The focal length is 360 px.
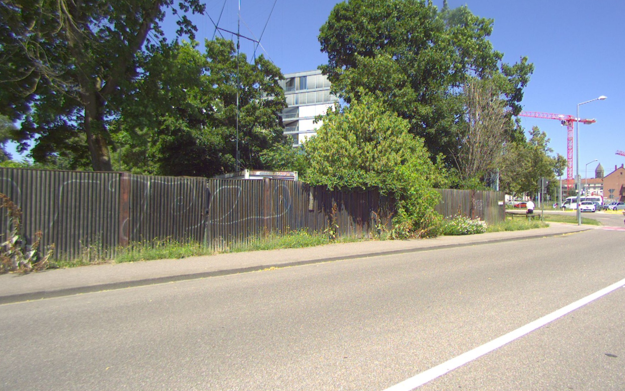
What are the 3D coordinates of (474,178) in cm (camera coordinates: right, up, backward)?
(842, 84, -1859)

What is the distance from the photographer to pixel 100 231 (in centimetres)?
841

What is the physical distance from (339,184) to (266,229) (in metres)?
3.22

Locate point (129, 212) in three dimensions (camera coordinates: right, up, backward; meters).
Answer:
(-4.48, -0.41, -8.73)

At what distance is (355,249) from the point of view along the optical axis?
1015 cm

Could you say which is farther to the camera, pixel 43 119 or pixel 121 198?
pixel 43 119

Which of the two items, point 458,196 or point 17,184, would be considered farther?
point 458,196

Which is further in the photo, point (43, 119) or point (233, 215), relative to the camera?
point (43, 119)

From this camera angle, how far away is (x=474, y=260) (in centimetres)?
903

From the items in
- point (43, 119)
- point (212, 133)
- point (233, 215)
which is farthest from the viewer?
point (212, 133)

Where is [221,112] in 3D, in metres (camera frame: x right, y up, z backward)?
(-7.16, 6.27, -28.01)

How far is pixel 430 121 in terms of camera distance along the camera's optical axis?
72.3 feet

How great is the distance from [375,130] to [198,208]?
1059 cm

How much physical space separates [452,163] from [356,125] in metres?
9.09

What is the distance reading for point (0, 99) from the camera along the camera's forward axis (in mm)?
12653

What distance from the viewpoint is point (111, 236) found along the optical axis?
8.57 metres

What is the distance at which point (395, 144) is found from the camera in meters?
17.4

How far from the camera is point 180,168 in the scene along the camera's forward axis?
32.5 m

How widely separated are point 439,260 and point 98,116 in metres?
15.5

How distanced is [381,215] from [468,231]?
15.1 ft

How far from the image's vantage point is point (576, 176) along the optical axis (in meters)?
25.4

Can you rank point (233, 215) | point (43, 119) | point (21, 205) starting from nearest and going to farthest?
point (21, 205)
point (233, 215)
point (43, 119)

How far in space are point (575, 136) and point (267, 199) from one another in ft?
102
